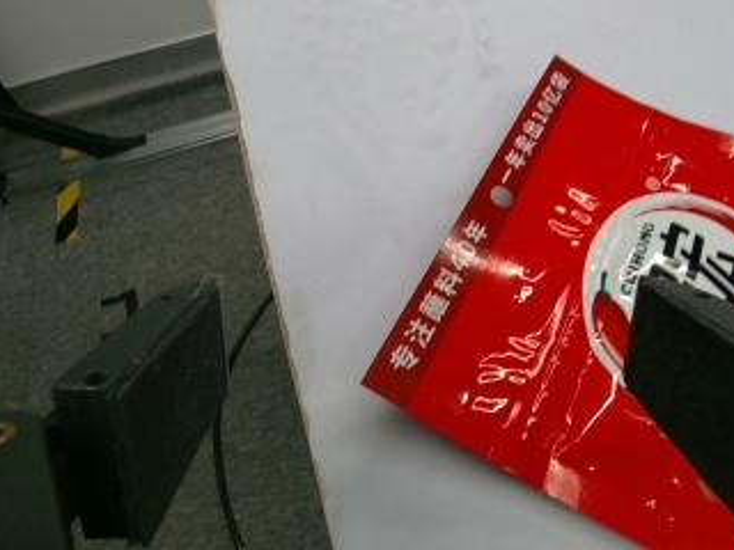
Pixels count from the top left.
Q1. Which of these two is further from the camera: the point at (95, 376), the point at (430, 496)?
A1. the point at (430, 496)

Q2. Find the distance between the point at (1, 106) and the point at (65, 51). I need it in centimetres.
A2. 28.9 centimeters

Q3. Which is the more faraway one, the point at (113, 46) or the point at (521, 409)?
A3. the point at (113, 46)

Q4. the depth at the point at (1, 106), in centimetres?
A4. 102.4 centimeters

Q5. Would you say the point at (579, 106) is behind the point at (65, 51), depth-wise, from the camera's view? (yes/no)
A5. no

